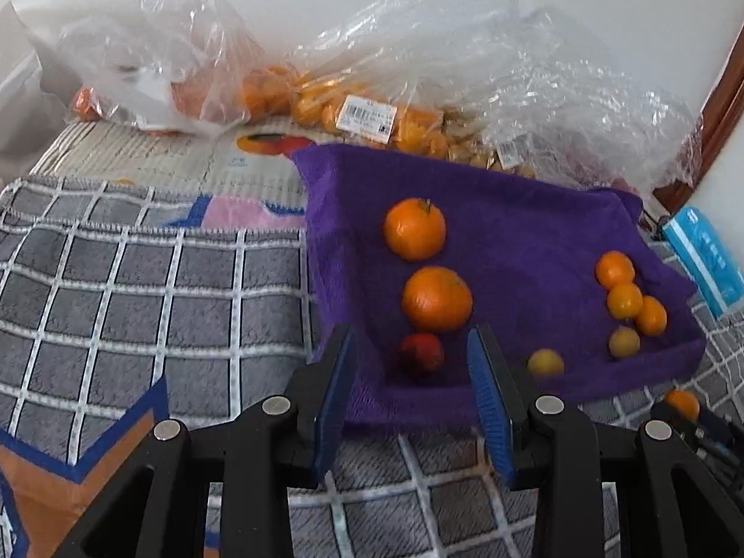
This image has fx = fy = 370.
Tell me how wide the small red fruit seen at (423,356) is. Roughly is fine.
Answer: 2 centimeters
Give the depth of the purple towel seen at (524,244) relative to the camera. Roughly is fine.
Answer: 32 centimeters
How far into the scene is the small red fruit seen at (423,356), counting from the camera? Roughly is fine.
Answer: 19 centimeters
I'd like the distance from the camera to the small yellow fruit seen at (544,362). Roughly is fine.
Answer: 21 centimeters
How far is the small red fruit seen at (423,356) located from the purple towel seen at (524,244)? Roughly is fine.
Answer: 18 centimeters
